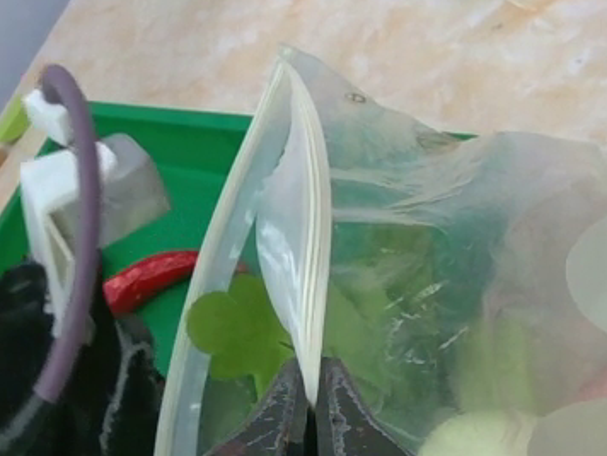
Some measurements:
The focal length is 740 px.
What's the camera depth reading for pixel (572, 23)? 41.9 cm, roughly.
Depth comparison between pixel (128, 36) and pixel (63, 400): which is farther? It would be pixel (128, 36).
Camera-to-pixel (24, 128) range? Pixel (24, 128) sits about 73.8 cm away.
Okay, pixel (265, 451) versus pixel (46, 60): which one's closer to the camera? Should be pixel (265, 451).
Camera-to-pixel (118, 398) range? Somewhere near 27.7 cm.
